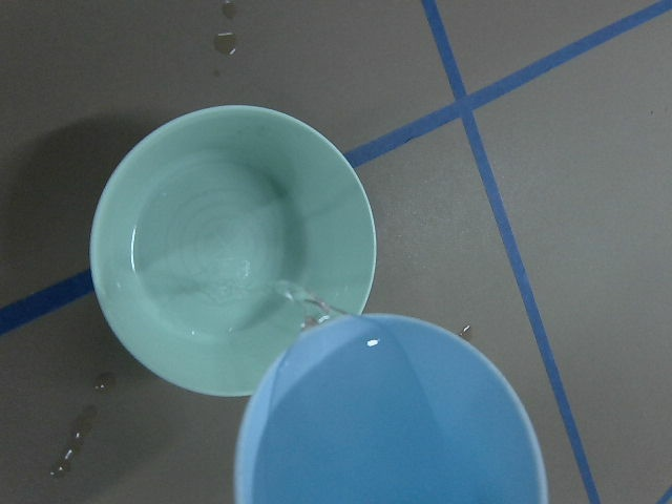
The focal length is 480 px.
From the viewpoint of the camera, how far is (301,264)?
0.824ft

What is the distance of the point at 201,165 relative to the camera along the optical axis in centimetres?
22.4

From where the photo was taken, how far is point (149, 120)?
0.729 ft

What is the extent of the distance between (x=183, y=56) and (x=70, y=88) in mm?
51

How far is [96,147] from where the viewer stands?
0.213 m

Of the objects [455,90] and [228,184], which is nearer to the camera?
[228,184]

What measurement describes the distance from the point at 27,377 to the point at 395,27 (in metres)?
0.257

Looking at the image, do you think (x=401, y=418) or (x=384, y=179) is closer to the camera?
(x=401, y=418)

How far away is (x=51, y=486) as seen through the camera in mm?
212

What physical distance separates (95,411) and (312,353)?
4.85 inches

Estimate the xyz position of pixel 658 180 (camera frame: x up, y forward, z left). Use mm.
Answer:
(58, 397, -265)

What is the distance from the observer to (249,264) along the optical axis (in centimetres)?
24.3

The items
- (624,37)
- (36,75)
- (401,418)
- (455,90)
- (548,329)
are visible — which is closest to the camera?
(401,418)

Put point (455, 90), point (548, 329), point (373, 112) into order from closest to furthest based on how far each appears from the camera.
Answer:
point (373, 112), point (455, 90), point (548, 329)

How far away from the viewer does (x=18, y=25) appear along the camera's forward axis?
0.651ft

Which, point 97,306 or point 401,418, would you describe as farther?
point 97,306

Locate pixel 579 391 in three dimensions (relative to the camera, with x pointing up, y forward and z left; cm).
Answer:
(-10.6, 36.5, -18.3)

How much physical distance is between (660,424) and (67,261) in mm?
469

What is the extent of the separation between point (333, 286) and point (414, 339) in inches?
3.04

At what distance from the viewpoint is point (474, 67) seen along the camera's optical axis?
1.001ft

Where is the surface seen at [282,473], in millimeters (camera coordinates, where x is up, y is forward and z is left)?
(-70, 151, 17)

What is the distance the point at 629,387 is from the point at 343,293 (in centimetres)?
29.8

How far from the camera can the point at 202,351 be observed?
22.3 centimetres
